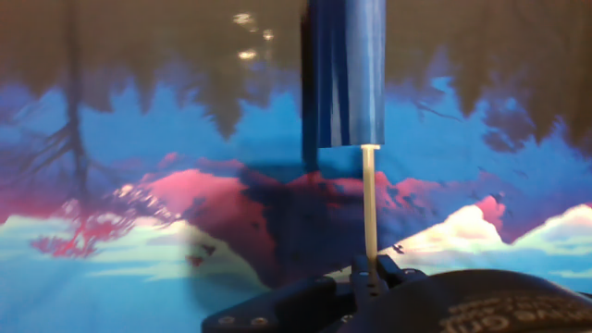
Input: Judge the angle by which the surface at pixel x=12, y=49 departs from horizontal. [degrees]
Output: 0
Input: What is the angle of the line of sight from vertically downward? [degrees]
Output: 12
